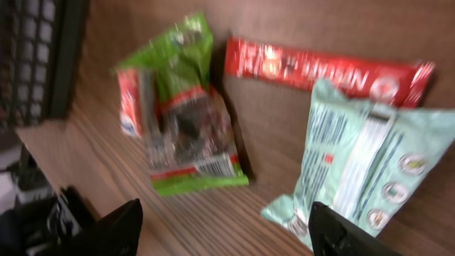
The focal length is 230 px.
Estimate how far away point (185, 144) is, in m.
0.235
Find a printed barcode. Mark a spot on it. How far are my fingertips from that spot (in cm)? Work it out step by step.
Where the fingertips would meet: at (224, 211), depth ≈ 9.5 cm
Printed barcode: at (215, 167), depth ≈ 21.9 cm
Forward = object depth − fingertip depth = 21.9 − 9.5 = 12.4 cm
Right of the fingertips ≈ -0.9 cm
Down from the fingertips ≈ 0.3 cm
Distance = √(forward² + right² + down²) = √(12.4² + (-0.9)² + 0.3²) = 12.4 cm
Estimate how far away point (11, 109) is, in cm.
39.3
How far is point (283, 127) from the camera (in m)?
0.203
